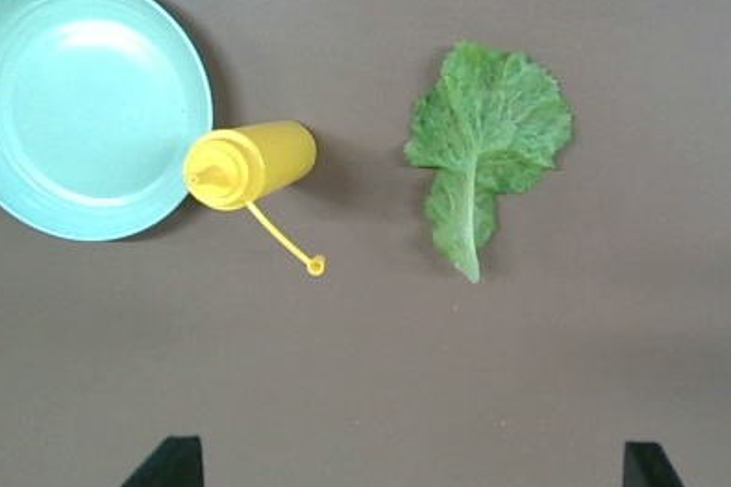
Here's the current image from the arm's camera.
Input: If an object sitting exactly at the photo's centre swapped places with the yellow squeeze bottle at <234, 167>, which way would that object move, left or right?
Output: left
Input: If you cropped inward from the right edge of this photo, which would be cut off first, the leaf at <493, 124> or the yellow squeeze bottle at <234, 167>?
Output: the leaf
